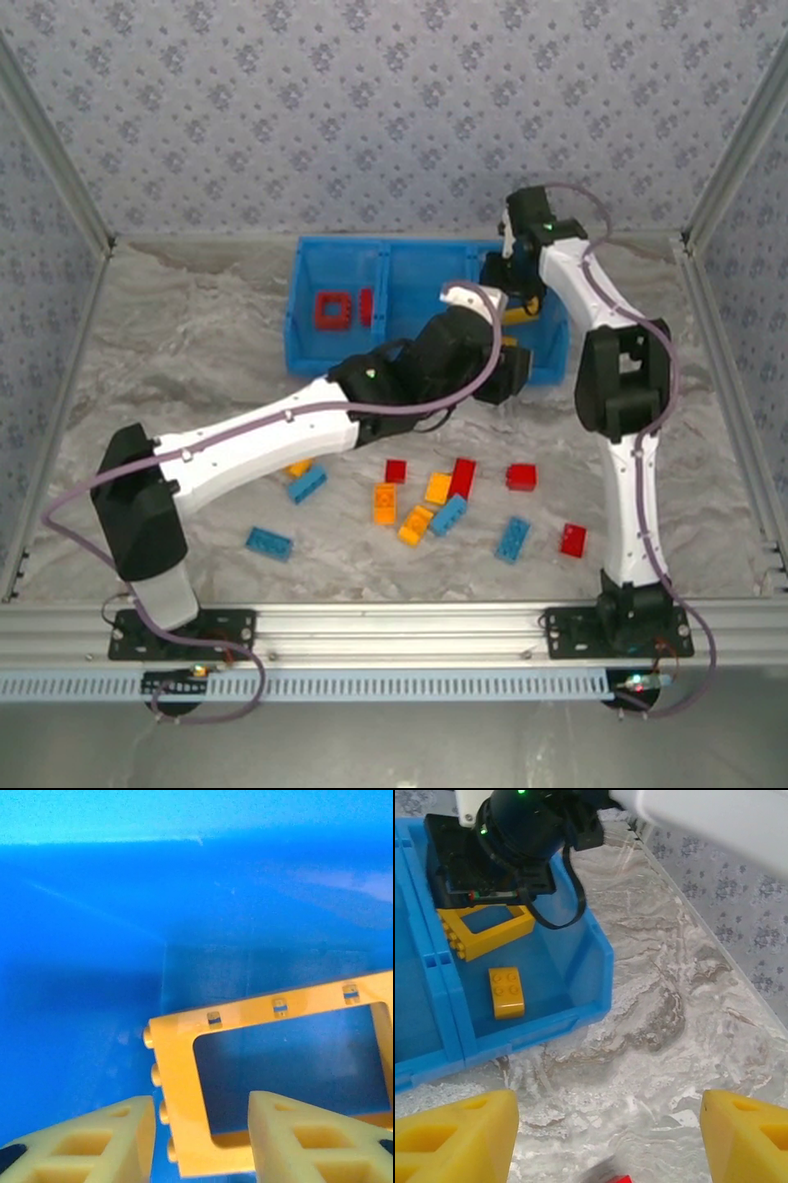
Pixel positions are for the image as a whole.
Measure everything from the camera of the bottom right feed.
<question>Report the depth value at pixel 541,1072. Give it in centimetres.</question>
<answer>about 34.7 centimeters</answer>
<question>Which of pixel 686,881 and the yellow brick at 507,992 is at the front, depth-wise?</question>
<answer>the yellow brick at 507,992</answer>
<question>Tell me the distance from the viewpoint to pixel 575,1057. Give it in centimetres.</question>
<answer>about 36.6 centimeters</answer>
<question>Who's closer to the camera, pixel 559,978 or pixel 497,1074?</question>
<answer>pixel 497,1074</answer>
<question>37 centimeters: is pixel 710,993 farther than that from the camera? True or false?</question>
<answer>true</answer>
